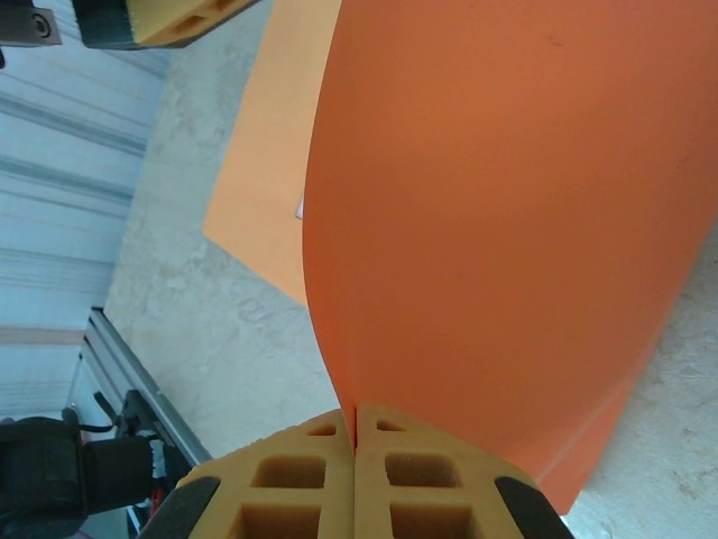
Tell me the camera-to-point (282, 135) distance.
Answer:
About 0.376m.
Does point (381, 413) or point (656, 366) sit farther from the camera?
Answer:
Point (656, 366).
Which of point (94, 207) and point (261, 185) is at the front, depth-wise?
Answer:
Point (261, 185).
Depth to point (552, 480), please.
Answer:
About 0.181m.
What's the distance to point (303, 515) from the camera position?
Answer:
About 0.060m.
